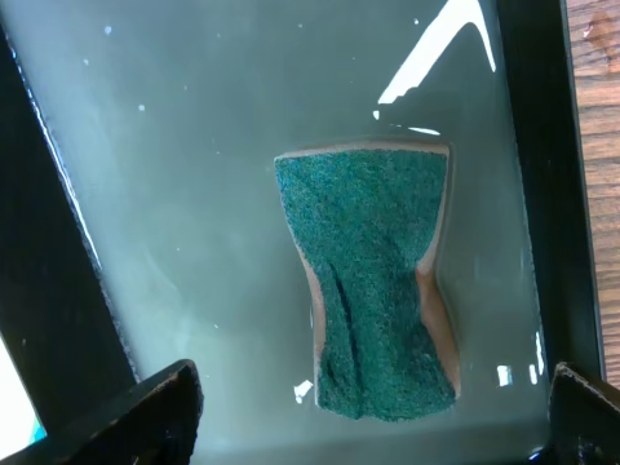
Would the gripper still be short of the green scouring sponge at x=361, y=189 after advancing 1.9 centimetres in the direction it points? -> yep
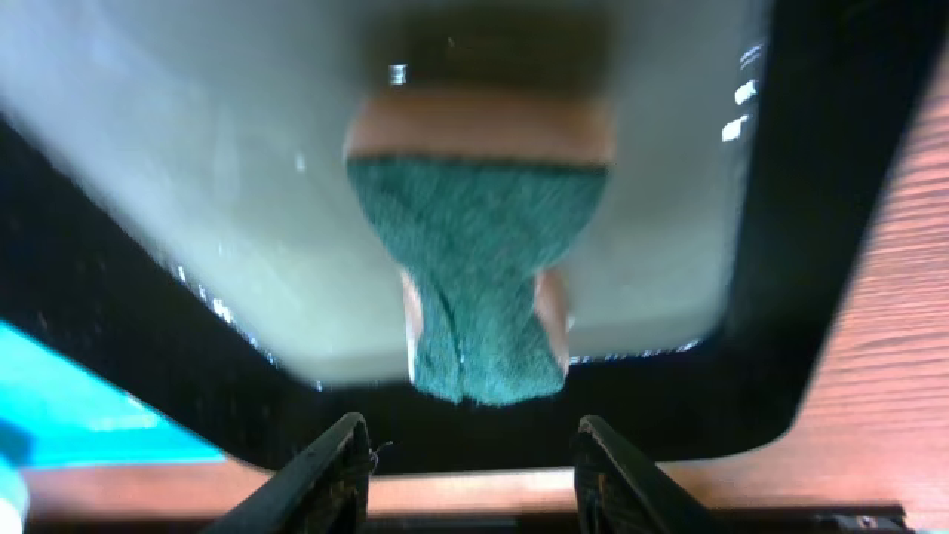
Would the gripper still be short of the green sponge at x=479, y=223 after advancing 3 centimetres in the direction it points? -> nope
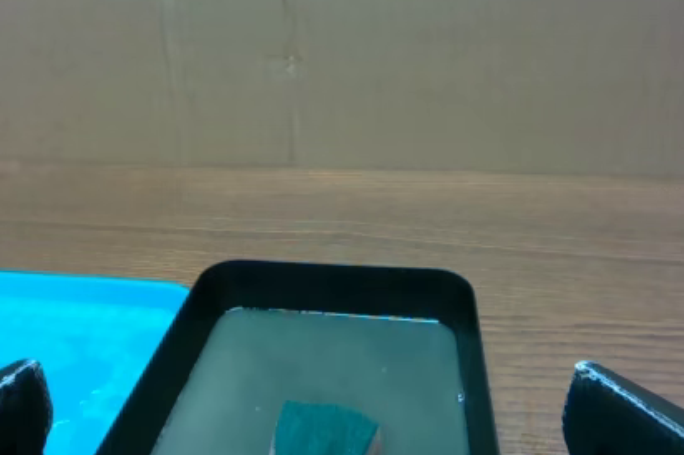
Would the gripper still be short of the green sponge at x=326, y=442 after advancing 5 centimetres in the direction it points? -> yep
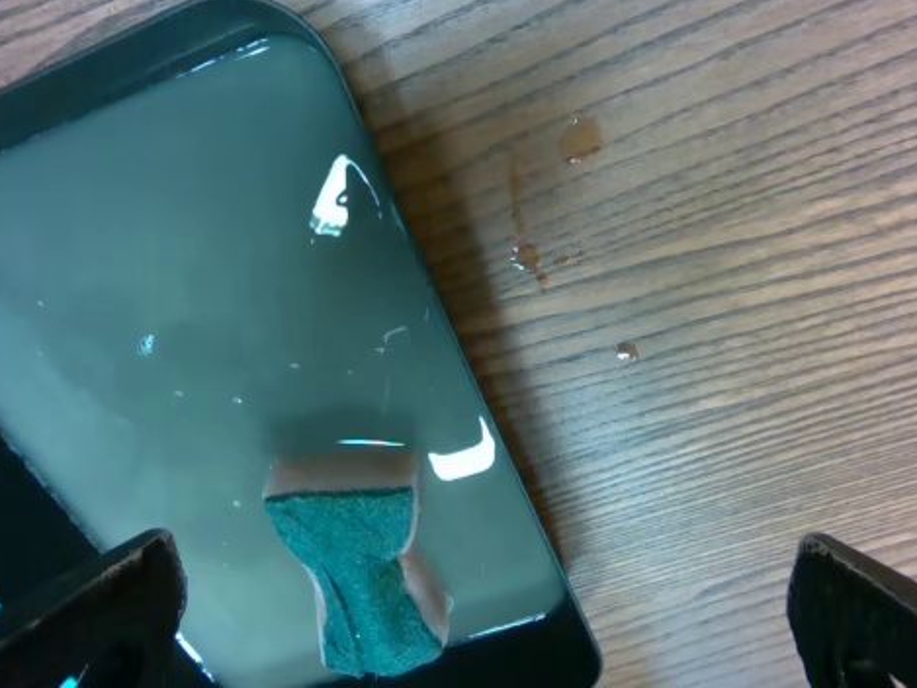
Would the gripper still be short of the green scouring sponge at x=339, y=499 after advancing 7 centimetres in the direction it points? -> yep
